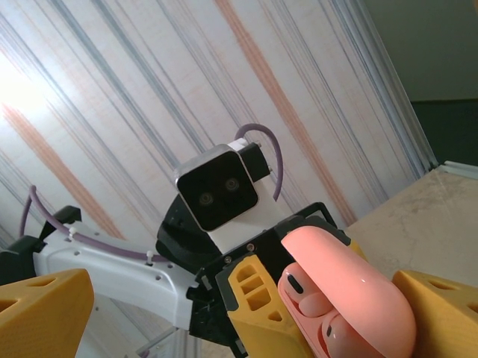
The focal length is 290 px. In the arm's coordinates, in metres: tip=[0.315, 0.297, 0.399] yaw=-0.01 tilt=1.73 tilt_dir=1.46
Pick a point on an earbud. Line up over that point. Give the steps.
Earbud: at (301, 289)
Spot straight below the gripper: (284, 345)
Gap right in the picture ≈ 0.014 m
Gap up in the picture ≈ 0.008 m
Picture right, in the arm's axes = (cos(yaw), sin(yaw)) = (cos(-0.01), sin(-0.01)) = (1.000, -0.010)
Picture up, in the arm's axes = (-sin(yaw), cos(yaw)) = (0.010, 1.000)
Move = gap right × picture right + gap up × picture up = 0.014 × (1.000, -0.010) + 0.008 × (0.010, 1.000) = (0.014, 0.008) m
Goal = tip + move = (0.315, 0.297) + (0.014, 0.008) = (0.329, 0.305) m
Length of the move = √(0.014² + 0.008²) = 0.016 m
Already lined up (within 0.02 m)? 0.016 < 0.02, so yes
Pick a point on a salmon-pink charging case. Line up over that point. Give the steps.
Salmon-pink charging case: at (367, 300)
Spot straight below the gripper: (284, 345)
Gap right in the picture ≈ 0.032 m
Gap up in the picture ≈ -0.014 m, ignoring height (the point only appears above the landing spot because of the viewpoint)
Picture right, in the arm's axes = (cos(yaw), sin(yaw)) = (cos(-0.01), sin(-0.01)) = (1.000, -0.010)
Picture up, in the arm's axes = (-sin(yaw), cos(yaw)) = (0.010, 1.000)
Move = gap right × picture right + gap up × picture up = 0.032 × (1.000, -0.010) + (-0.014) × (0.010, 1.000) = (0.032, -0.014) m
Goal = tip + move = (0.315, 0.297) + (0.032, -0.014) = (0.347, 0.283) m
Length of the move = √(0.032² + (-0.014)²) = 0.035 m
Already lined up (within 0.02 m)? 0.035 ≥ 0.02, so no
